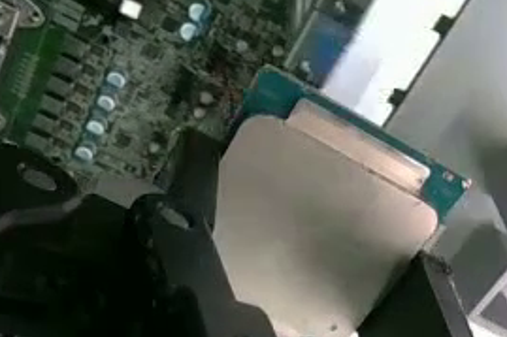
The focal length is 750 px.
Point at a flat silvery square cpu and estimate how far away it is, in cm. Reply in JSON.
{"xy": [315, 221], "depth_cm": 14.2}
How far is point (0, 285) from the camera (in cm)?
9.9
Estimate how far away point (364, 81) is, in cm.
18.8
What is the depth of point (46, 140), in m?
0.36
